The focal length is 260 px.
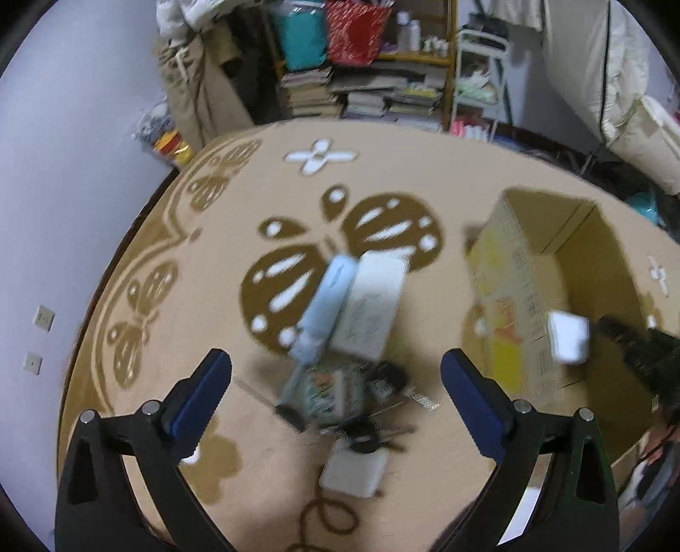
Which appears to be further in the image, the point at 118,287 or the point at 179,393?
the point at 118,287

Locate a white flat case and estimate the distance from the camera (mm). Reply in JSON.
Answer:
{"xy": [373, 305], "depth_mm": 249}

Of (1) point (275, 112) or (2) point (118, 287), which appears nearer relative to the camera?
(2) point (118, 287)

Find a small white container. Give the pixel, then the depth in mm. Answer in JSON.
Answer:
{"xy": [353, 471], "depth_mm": 176}

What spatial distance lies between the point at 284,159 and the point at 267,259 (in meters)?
0.195

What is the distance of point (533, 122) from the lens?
0.897 meters

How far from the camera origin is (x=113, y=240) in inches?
33.76

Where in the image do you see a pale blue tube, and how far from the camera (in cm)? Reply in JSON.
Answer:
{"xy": [327, 302], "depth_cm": 24.9}

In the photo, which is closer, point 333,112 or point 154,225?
point 154,225

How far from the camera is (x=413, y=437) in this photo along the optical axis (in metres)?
0.201

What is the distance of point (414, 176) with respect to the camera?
1.117 feet

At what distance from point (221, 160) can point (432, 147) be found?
0.391 m

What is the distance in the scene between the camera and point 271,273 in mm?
288

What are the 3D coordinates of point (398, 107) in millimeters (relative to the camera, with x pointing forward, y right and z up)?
(922, 265, 721)

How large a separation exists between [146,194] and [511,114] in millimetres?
1861

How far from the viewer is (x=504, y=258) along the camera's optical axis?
18.9 centimetres

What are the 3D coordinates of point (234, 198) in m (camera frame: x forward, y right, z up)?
(0.360, -0.152, 0.119)

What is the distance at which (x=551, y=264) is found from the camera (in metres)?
0.254

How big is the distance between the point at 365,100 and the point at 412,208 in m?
0.879

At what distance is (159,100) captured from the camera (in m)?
0.795
